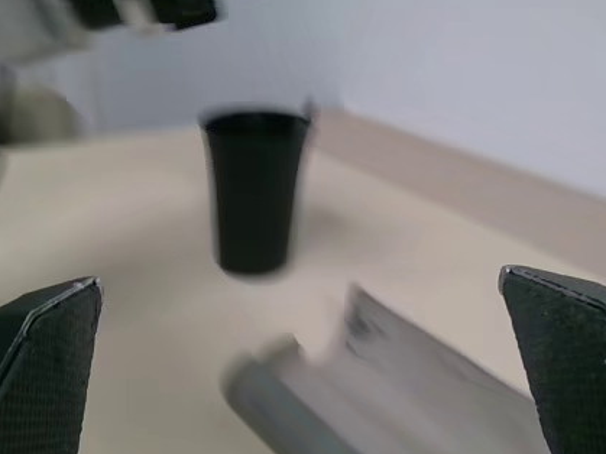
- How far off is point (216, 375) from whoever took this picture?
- 32.1 centimetres
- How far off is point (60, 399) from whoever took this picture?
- 7.6 centimetres
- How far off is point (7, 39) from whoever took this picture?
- 26.6 centimetres
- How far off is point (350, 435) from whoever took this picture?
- 29.1 centimetres
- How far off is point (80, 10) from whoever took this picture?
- 27.2 centimetres
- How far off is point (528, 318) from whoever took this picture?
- 9.6 centimetres
